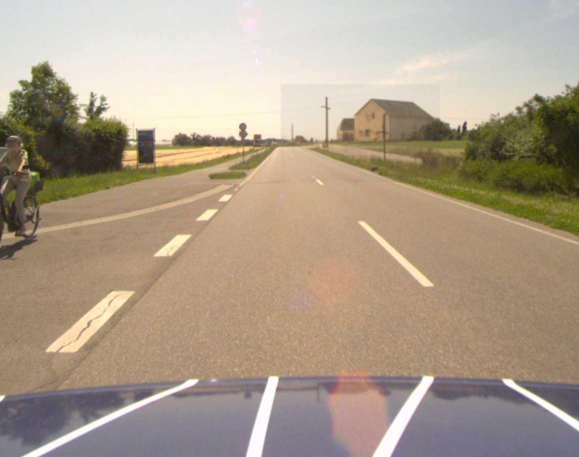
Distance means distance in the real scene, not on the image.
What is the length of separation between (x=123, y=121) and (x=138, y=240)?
70.8 ft

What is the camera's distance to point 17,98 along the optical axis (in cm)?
2124

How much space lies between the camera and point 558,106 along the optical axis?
41.0 ft

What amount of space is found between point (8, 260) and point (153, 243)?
222 cm

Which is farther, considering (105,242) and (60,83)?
(60,83)

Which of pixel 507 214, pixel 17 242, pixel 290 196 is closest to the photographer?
pixel 17 242

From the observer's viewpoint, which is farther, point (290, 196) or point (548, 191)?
point (290, 196)

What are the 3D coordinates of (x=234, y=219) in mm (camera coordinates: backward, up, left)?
(-10279, 235, 1249)

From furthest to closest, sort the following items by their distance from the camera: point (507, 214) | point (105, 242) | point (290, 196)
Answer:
point (290, 196) > point (507, 214) > point (105, 242)

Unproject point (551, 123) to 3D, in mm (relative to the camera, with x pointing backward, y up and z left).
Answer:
(-12080, 2806, -6920)

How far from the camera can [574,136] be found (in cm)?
1168

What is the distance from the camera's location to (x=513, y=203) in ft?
36.9

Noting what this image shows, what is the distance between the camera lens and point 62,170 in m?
20.9

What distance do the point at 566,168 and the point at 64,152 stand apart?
20000mm

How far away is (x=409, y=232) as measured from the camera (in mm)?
8584

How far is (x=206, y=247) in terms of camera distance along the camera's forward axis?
7685 mm

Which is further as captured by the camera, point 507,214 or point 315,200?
point 315,200

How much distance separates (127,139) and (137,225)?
20.0 meters

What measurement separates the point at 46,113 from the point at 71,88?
1933 millimetres

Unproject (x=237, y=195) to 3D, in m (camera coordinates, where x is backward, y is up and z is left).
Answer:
(-14.83, 1.11, 1.72)

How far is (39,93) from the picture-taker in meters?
21.8

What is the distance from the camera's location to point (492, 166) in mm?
15762

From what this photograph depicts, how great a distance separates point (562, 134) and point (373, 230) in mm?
6862
